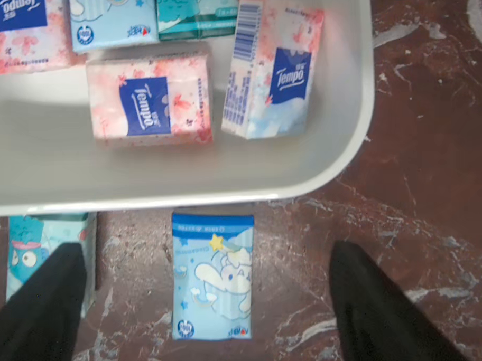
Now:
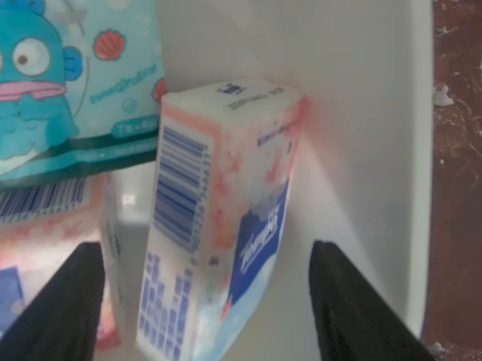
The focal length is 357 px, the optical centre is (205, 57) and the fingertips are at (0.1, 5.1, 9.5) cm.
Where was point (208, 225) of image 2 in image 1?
[259, 44]
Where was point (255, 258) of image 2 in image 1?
[288, 87]
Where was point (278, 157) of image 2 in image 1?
[301, 30]
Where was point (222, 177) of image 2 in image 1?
[266, 18]
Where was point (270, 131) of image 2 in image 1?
[294, 9]
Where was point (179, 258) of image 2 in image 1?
[244, 67]
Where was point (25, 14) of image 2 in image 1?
out of view
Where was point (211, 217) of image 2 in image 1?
[260, 40]
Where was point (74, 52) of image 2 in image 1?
out of view
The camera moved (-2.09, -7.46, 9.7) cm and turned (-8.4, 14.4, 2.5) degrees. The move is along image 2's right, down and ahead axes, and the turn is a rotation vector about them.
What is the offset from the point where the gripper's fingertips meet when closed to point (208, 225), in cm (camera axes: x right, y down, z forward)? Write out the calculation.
Match in image 1: (259, 44)
Lens distortion: small
With the camera's turn undone = (259, 44) rotated by (8.4, -14.4, -2.5) degrees = (167, -10)
Parallax in y = -10 - 225 = -235 px
Pixels from centre = -10 - 57 = -67 px
Depth = (focal length * move down - pixels from centre * move ahead) / parallax = (357 * (-7.46) - (-67) * 9.7) / (-235) = (-2663.22 - (-649.9)) / (-235) = -2013.32 / (-235) = 8.6 cm
Right of the camera ~ 0.1 cm
Down from the camera ~ 3.7 cm
Offset = (right, down, depth) - fingertips = (0.1, 3.7, 8.6) - (0.1, 5.1, 9.5) = (0.0, -1.4, -0.9) cm
Between the fingers? maybe
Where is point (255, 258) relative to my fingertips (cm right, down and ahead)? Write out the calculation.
Match in image 1: (288, 87)
Lens distortion: small
With the camera's turn undone = (288, 87) rotated by (8.4, -14.4, -2.5) degrees = (197, 33)
Parallax in y = 33 - 258 = -225 px
Pixels from centre = 33 - 57 = -24 px
Depth = (focal length * move down - pixels from centre * move ahead) / parallax = (357 * (-7.46) - (-24) * 9.7) / (-225) = (-2663.22 - (-232.8)) / (-225) = -2430.42 / (-225) = 10.8 cm
Right of the camera ~ 1.5 cm
Down from the camera ~ 5.7 cm
Offset = (right, down, depth) - fingertips = (1.5, 5.7, 10.8) - (0.1, 5.1, 9.5) = (1.4, 0.6, 1.3) cm
Between the fingers? maybe
